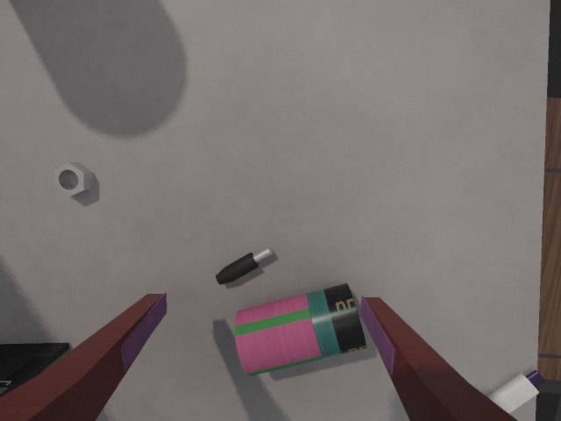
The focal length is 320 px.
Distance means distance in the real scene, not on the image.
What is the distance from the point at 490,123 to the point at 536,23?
5.1 centimetres

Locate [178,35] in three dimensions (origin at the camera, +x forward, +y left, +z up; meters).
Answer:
(0.165, 0.052, 0.090)

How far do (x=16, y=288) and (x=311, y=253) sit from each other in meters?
0.175

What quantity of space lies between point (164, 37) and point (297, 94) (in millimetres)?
74

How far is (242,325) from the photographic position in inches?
6.30

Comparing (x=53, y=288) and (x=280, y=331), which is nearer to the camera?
(x=280, y=331)

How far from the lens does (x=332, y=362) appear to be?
0.620 feet

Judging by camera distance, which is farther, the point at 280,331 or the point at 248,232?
the point at 248,232

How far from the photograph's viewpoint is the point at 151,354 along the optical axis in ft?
0.633

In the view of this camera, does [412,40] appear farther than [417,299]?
No

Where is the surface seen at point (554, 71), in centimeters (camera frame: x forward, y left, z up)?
(16.1, -13.7, 7.0)

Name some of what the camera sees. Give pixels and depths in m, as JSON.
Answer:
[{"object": "battery", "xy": [298, 330], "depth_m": 0.153}, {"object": "plug", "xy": [243, 266], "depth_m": 0.173}]

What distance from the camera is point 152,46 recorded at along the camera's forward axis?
166 millimetres

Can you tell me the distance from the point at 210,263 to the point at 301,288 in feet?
0.174

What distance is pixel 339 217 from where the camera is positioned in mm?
176

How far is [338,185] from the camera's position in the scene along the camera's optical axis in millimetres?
173

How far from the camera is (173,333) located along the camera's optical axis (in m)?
0.190

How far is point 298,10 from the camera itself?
6.34 inches
